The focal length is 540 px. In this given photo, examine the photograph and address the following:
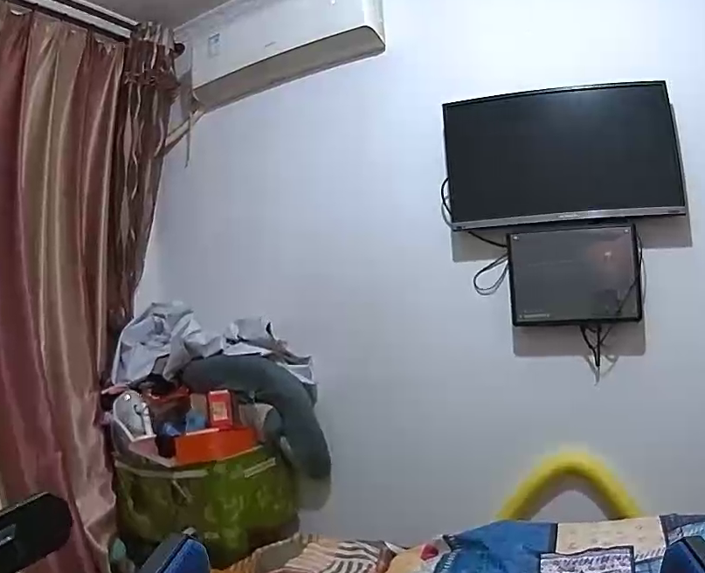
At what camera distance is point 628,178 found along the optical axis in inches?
57.11

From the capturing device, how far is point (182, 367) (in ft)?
6.446

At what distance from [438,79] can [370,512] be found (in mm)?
1575

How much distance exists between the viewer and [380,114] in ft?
6.270

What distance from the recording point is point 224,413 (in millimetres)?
1715

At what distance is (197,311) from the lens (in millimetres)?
2244

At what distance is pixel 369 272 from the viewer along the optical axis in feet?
6.200

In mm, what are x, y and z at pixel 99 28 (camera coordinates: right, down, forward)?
(-1182, -1228, 2087)

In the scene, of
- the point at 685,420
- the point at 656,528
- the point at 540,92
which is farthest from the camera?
the point at 540,92

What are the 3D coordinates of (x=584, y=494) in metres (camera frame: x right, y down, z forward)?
(0.729, 0.646, 1.498)

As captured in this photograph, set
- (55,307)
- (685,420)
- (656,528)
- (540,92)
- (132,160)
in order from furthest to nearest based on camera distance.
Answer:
(132,160), (55,307), (540,92), (685,420), (656,528)

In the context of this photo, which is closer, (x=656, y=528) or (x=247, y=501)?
(x=656, y=528)

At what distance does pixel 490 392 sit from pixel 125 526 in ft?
4.607

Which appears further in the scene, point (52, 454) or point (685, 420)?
point (52, 454)

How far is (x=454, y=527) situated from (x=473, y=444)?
1.019 ft

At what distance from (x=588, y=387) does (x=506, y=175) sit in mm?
713

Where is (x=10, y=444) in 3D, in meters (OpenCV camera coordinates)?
(-1.131, 0.436, 1.446)

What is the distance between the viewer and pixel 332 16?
1868 mm

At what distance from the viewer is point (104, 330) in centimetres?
200.8

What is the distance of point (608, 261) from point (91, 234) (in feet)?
6.229

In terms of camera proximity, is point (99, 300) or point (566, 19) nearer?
point (566, 19)

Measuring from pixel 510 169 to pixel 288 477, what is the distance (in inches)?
51.97

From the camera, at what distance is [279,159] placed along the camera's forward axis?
209.9cm
